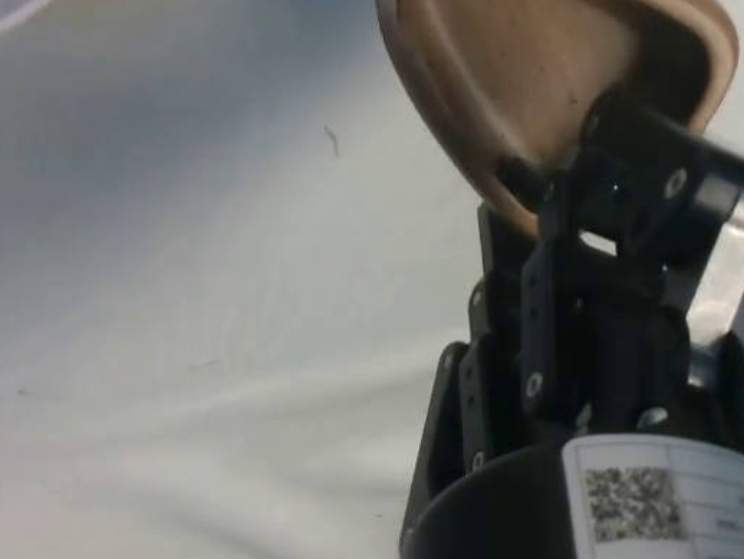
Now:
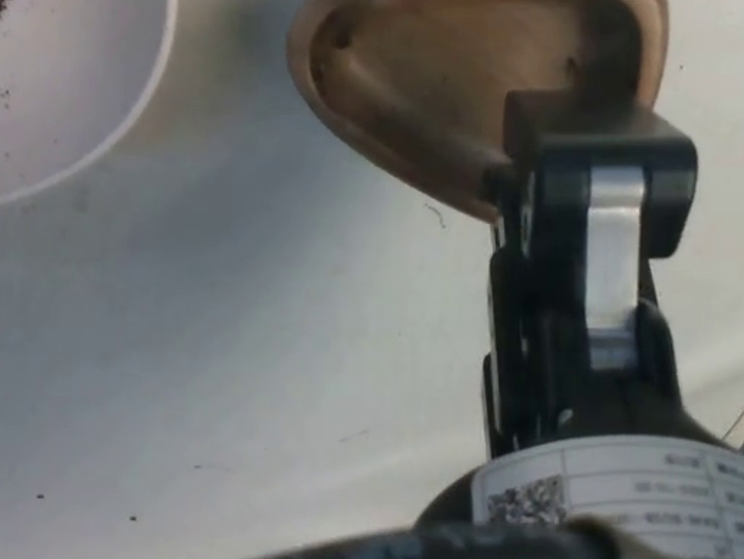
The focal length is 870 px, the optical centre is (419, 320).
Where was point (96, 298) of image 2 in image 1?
out of view
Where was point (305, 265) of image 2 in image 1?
[185, 180]
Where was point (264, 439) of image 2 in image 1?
[106, 367]
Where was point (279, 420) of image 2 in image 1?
[125, 348]
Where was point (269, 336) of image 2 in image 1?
[130, 256]
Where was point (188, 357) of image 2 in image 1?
[32, 270]
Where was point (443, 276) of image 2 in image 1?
[328, 209]
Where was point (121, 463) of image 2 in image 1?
out of view
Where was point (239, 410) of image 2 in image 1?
[82, 334]
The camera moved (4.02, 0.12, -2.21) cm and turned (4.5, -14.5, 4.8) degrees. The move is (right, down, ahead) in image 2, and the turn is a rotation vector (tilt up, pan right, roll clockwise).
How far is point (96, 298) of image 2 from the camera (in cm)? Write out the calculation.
In image 1: out of view, so can't triangulate
Depth by eye: about 32.9 cm
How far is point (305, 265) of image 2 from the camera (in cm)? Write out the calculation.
In image 1: (185, 180)
Lens distortion: small
Corrected for the turn = (185, 180) rotated by (-4.5, 14.5, -4.8) degrees = (404, 263)
Shift in x = 404 - 305 = 99 px
Pixels from centre = 404 - 419 = -15 px
Depth = (focal length * move right - pixels from centre * move ahead) / shift = (870 * 4.02 - (-15) * (-2.21)) / 99 = (3497.4 - 33.15) / 99 = 3464.25 / 99 = 35.0 cm
